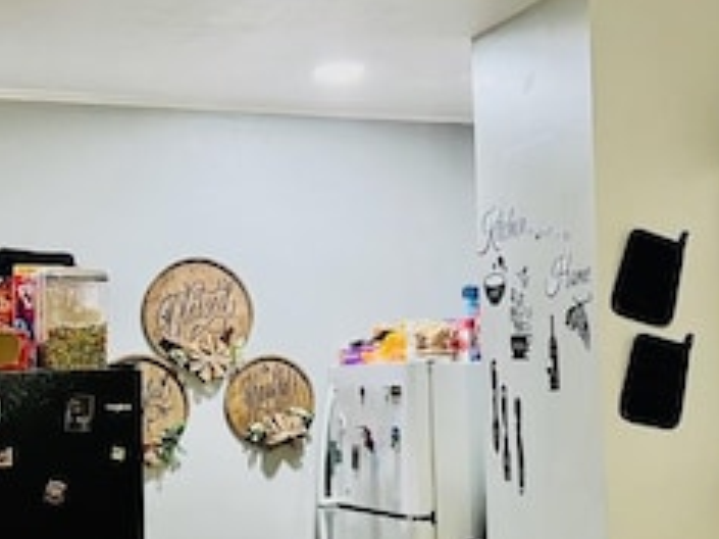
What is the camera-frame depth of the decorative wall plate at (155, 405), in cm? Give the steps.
Edge pixels: (135, 354), (169, 469)
True span parallel to the image plane ≈ 38.2 cm
Apparent span = √((169 - 135)² + (469 - 354)²) = 120 px
Focal length ≈ 1430 px
Depth = focal length × true span / apparent span = 1430 × 38.2 / 120 = 455.2 cm
